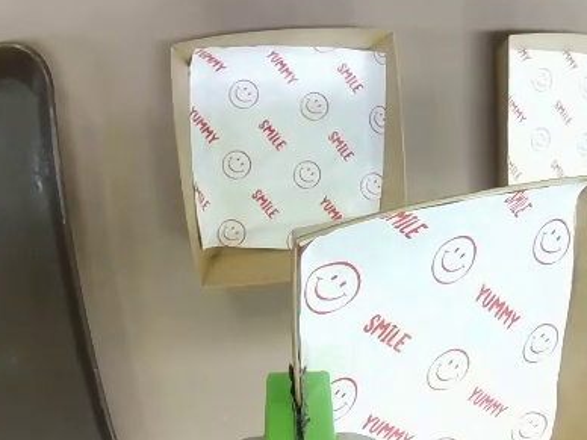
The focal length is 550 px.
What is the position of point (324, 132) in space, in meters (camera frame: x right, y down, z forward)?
(0.019, -0.056, 0.344)

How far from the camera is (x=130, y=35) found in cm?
31.5

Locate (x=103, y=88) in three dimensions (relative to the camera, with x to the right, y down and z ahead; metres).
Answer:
(-0.117, -0.081, 0.319)

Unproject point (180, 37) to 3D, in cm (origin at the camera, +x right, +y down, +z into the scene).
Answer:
(-7.0, -11.3, 32.1)

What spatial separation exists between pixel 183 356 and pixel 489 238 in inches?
10.27

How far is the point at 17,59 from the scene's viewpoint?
0.29 m

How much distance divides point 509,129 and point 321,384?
0.910 ft

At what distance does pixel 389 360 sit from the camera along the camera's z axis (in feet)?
0.52

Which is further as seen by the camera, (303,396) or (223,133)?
(223,133)

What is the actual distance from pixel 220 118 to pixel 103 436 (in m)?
0.24

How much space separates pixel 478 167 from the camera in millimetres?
372

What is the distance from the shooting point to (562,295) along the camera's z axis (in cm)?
17.5

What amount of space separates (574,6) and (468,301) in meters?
0.32

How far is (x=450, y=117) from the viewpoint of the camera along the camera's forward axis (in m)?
0.36

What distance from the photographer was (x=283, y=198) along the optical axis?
0.35m

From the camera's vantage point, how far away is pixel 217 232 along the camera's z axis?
1.142 ft

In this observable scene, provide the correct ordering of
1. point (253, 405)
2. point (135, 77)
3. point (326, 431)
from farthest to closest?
point (253, 405)
point (135, 77)
point (326, 431)

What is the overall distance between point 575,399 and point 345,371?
10.0 cm

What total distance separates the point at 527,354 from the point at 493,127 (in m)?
0.23

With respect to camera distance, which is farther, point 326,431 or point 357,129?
point 357,129

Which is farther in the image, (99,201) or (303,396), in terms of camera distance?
(99,201)

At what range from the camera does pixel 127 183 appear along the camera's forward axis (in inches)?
13.15

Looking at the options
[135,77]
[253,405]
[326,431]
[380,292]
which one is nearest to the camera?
[326,431]
